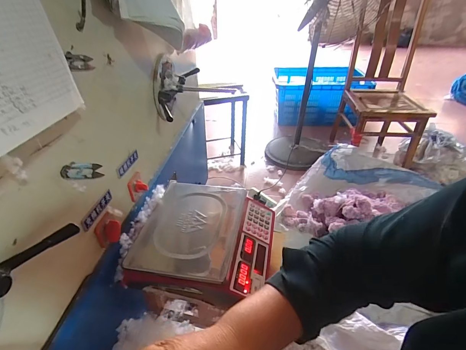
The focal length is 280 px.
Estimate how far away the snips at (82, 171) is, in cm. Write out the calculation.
Endpoints: (60, 174), (104, 174)
Actual size ≈ 8.1 cm
Size in pixels = 104 - 60 = 44 px
Depth = focal length * actual size / size in pixels = 280 * 8.1 / 44 = 51.5 cm
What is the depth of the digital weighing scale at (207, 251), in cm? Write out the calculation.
Endpoints: (130, 246), (268, 277)
Actual size ≈ 35.2 cm
Size in pixels = sqrt((268 - 130)^2 + (277 - 246)^2) = 141 px
Depth = focal length * actual size / size in pixels = 280 * 35.2 / 141 = 69.9 cm
